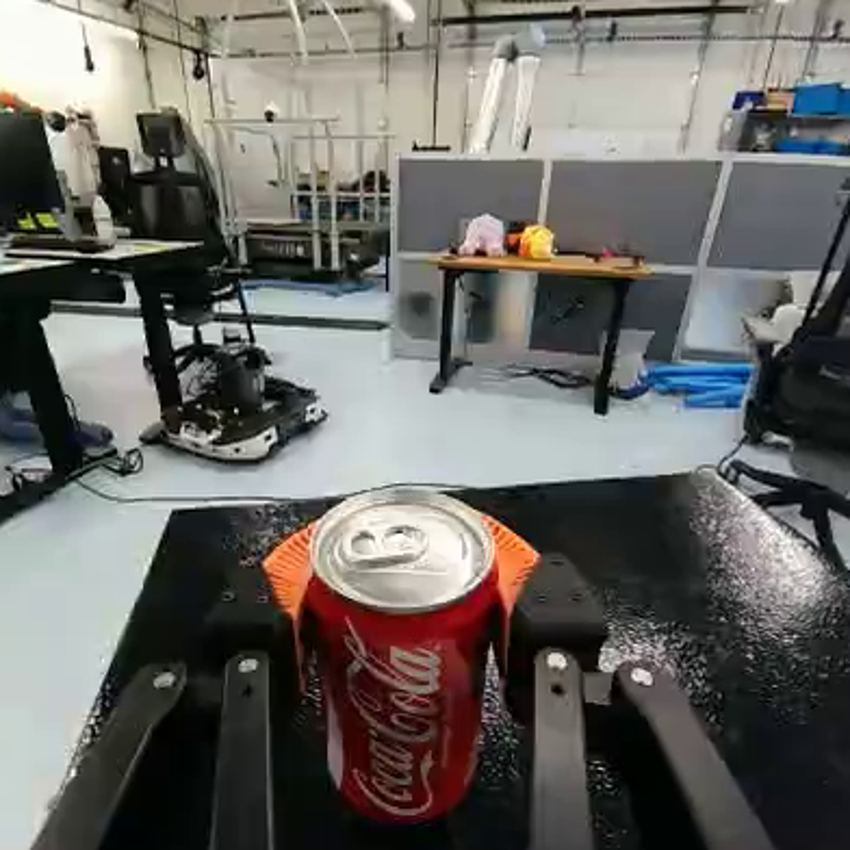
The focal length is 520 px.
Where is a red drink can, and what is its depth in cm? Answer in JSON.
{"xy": [404, 564], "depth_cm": 15.3}
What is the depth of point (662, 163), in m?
2.591
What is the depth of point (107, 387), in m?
2.876
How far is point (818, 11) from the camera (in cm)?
582.7
